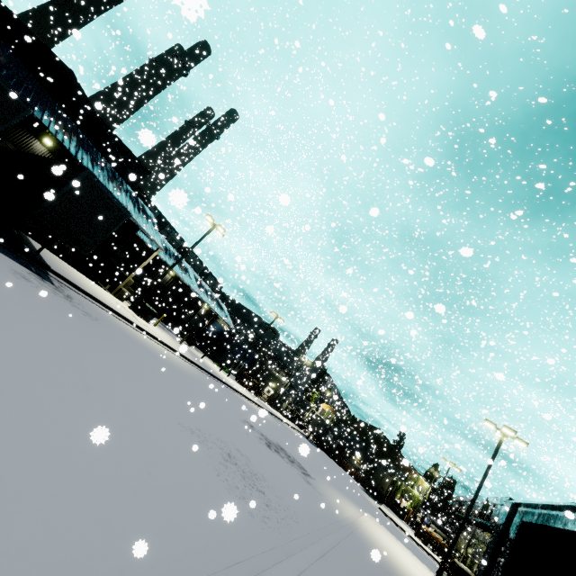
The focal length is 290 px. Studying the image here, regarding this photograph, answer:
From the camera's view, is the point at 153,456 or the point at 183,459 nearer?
the point at 153,456

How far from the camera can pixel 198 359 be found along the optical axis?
91.8ft

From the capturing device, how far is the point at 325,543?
27.7ft

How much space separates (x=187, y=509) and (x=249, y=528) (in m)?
2.03

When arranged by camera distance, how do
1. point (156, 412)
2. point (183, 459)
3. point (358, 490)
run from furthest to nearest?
point (358, 490)
point (156, 412)
point (183, 459)

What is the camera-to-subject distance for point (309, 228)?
22.6 ft

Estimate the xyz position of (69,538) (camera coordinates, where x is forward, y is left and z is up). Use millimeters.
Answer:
(3211, 2433, -2795)

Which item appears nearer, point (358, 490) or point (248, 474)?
point (248, 474)

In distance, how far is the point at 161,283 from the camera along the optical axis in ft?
135

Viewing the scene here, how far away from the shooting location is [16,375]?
200 inches

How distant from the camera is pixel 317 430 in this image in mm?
48719

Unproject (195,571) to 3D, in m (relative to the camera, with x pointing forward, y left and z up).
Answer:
(4.21, 1.35, -4.13)

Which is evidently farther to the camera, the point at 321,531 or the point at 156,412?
the point at 321,531

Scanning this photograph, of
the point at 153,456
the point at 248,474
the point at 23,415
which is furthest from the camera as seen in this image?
the point at 248,474

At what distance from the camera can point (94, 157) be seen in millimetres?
22766

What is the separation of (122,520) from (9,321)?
18.1 feet

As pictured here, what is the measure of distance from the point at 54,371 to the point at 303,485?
530 inches

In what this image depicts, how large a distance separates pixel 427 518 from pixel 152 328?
52.8 m

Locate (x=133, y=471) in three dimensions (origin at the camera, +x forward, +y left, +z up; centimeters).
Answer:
(519, 278, -330)

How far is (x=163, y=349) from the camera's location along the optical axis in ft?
64.0

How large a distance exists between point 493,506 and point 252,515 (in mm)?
50837

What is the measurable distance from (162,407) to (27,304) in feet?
16.3

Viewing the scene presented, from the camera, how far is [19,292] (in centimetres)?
876
